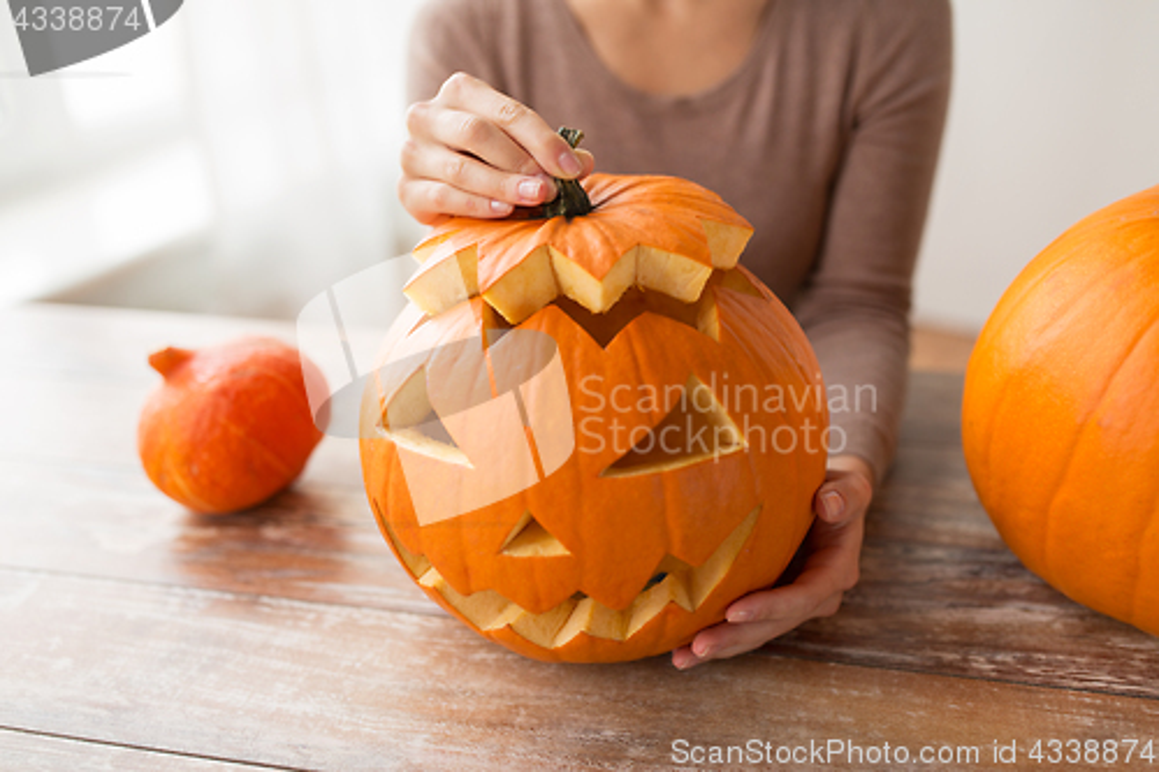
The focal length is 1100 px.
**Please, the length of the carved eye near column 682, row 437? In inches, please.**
About 2.9 in.

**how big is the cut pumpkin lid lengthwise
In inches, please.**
About 7.2 in.

